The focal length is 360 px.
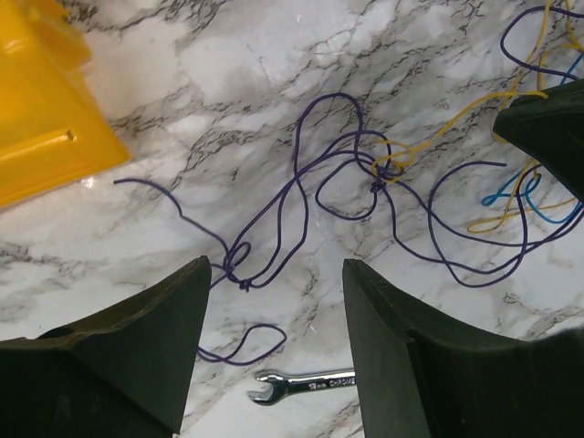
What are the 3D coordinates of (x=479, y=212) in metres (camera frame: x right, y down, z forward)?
(0.124, -0.008, 0.237)

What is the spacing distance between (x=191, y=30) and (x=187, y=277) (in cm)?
13.4

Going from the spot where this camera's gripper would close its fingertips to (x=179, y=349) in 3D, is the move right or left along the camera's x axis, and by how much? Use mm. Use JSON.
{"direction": "left", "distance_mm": 27}

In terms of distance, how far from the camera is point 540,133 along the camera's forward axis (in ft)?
0.54

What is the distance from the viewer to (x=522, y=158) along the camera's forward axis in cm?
23.3

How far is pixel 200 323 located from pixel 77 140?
0.09 meters

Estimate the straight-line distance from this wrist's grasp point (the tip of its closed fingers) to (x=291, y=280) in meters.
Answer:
0.08

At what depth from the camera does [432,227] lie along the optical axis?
23.3 cm

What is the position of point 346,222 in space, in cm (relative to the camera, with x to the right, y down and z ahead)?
(3.2, -0.1, 22.1)

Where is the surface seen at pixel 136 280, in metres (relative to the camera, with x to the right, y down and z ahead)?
(-0.092, 0.033, 0.206)

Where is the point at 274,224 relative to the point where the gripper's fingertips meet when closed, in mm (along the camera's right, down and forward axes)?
(-6, -18, 64)

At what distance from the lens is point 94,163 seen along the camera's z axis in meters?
0.16

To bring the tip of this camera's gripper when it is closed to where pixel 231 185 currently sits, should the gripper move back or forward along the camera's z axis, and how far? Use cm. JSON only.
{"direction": "forward", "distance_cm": 5.4}

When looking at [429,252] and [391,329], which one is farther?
[429,252]

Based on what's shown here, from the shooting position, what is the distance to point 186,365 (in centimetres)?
11.0

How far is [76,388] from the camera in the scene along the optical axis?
0.06 metres

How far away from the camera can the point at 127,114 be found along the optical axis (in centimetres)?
18.4

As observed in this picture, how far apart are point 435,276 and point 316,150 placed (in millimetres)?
120

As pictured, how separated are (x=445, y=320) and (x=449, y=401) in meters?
0.03

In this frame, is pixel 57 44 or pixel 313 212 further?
pixel 313 212

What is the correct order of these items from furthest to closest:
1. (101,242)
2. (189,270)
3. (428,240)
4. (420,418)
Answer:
(428,240) > (101,242) > (189,270) > (420,418)

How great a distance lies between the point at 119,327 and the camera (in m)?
0.08

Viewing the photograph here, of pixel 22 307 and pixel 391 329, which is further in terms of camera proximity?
pixel 22 307

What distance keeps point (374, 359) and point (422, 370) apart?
36 millimetres

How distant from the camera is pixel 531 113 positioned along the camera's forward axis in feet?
0.53

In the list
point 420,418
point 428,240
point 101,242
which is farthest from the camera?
point 428,240

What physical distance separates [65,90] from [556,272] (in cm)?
31.8
